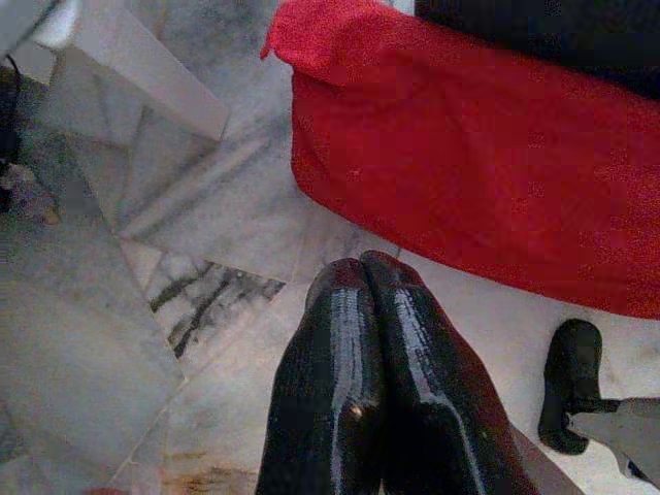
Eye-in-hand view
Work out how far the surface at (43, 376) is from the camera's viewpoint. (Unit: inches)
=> Roughly 26.4 in.
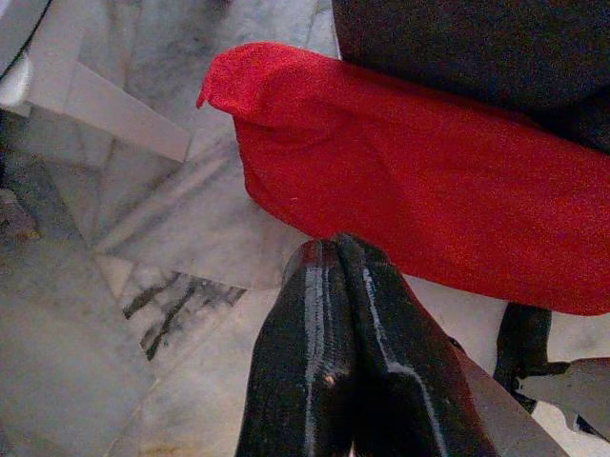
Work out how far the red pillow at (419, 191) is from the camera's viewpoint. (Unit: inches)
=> Roughly 13.8 in.
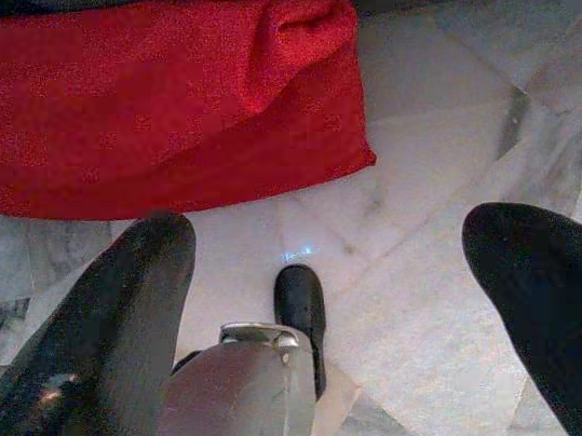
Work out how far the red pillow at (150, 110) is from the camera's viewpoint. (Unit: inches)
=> Roughly 15.1 in.
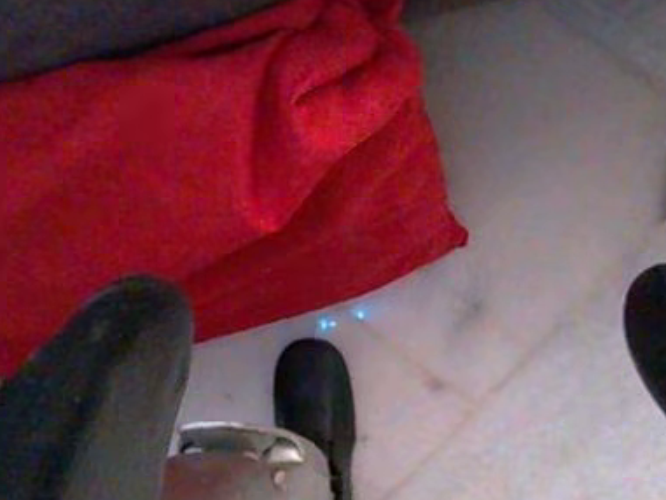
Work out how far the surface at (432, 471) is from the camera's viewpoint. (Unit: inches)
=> Roughly 24.0 in.
